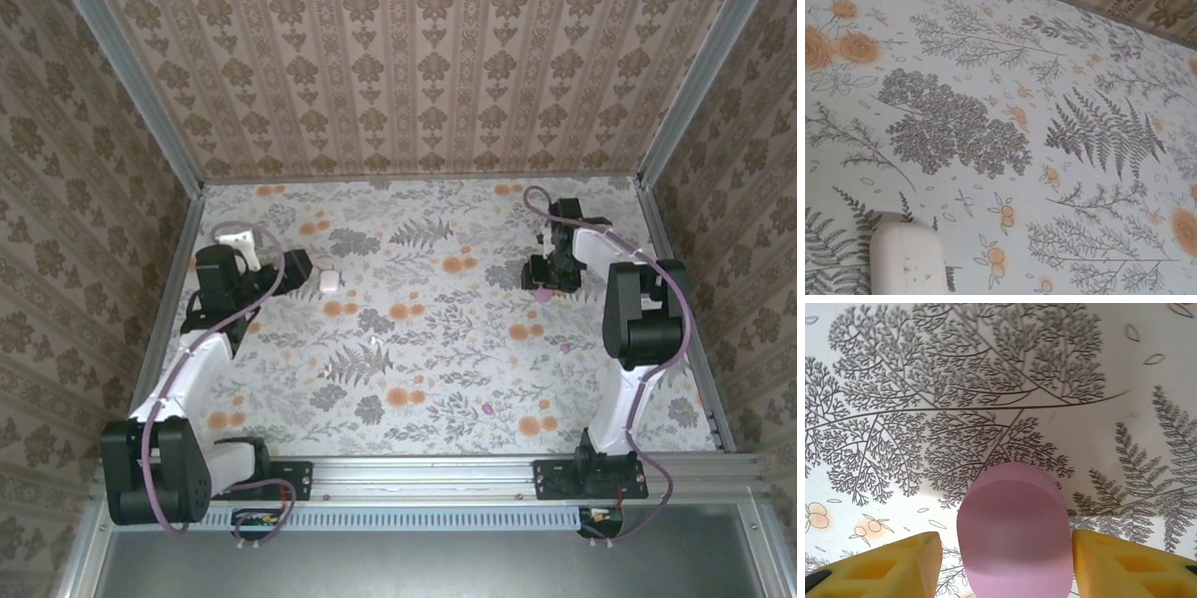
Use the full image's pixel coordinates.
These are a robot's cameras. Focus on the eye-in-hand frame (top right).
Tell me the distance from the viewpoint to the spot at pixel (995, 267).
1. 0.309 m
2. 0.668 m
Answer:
1
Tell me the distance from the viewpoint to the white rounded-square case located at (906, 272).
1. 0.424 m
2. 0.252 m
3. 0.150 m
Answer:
2
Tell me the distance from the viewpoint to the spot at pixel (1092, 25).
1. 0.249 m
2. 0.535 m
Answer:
2
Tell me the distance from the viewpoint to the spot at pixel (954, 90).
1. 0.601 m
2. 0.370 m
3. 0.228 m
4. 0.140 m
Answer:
2
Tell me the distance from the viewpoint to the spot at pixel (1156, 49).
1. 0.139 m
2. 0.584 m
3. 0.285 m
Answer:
2
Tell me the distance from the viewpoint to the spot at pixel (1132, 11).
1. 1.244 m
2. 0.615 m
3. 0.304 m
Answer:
2
